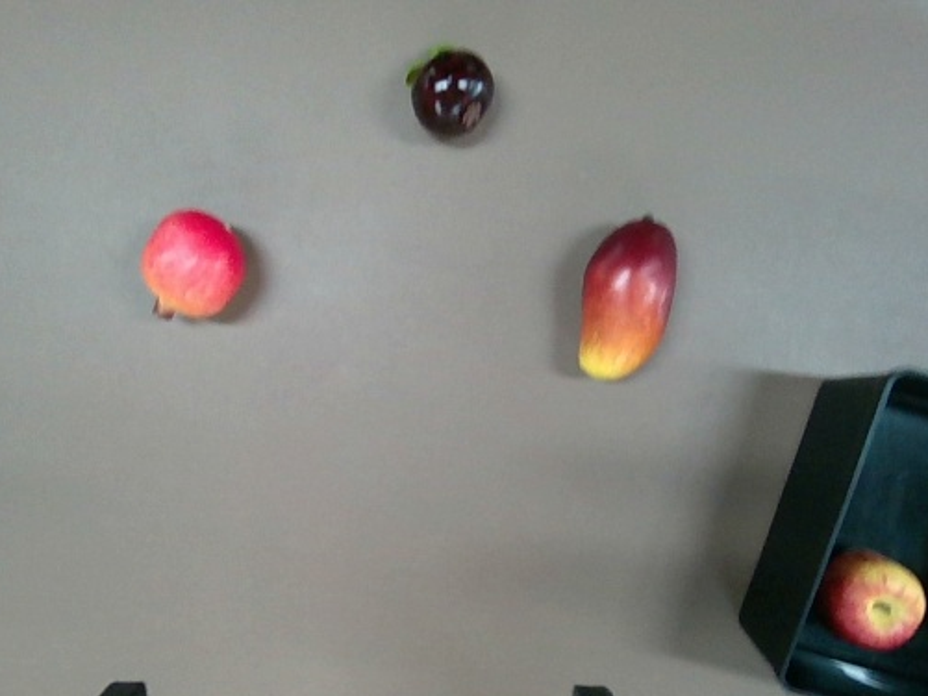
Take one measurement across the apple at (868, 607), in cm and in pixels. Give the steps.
Physical size: about 6.8 cm
Opposite edges: (851, 643), (892, 562)
Apparent size = sqrt((892 - 851)^2 + (643 - 562)^2) = 91 px
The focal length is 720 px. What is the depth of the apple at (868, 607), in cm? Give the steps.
Distance = focal length * physical size / apparent size = 720 * 6.8 / 91 = 53.8 cm
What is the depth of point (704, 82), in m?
0.548
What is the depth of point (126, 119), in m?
0.577
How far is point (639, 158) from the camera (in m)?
0.559
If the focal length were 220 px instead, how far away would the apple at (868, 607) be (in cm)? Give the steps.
Distance = focal length * physical size / apparent size = 220 * 6.8 / 91 = 16.4 cm
